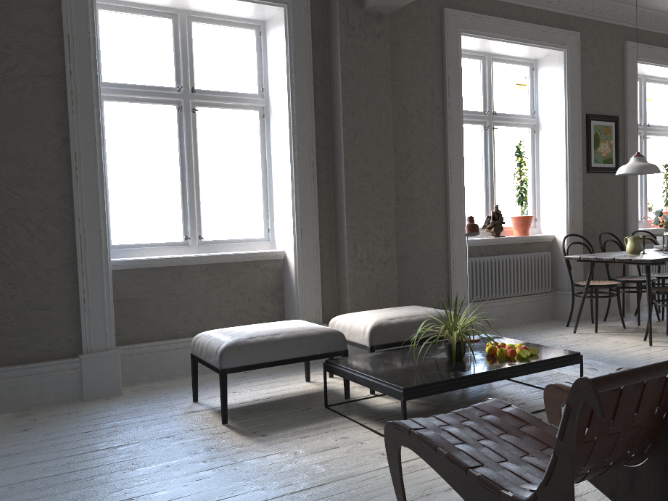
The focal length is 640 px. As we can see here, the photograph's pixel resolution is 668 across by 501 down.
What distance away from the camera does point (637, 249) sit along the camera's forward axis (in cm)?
569

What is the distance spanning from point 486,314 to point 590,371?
1.87m

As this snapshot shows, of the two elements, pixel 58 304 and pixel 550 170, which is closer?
pixel 58 304

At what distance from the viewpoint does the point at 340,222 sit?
16.8 ft

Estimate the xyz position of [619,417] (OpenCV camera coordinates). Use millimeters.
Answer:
(810, 476, 1777)

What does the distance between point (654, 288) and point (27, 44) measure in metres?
5.17

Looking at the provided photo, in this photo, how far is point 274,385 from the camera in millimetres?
4479

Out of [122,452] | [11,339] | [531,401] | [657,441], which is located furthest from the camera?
[11,339]

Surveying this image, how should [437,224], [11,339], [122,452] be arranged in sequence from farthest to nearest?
[437,224] → [11,339] → [122,452]

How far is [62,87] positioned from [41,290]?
131 cm

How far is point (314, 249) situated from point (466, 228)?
143 cm

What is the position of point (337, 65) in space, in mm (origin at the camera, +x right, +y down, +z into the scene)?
(30, -1436, 5013)

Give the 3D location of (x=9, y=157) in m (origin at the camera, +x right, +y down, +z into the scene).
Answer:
(-2.01, -0.57, 4.11)

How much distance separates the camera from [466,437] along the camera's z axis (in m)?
2.24

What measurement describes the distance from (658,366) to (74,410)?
352cm

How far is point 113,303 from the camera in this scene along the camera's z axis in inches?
182

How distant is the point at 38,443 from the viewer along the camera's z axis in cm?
350

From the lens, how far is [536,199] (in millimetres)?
6807

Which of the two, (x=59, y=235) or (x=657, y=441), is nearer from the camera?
(x=657, y=441)

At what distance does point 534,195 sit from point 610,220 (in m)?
0.88

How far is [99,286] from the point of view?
4.35 metres

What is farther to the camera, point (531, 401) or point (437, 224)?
point (437, 224)

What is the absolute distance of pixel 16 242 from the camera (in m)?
4.14
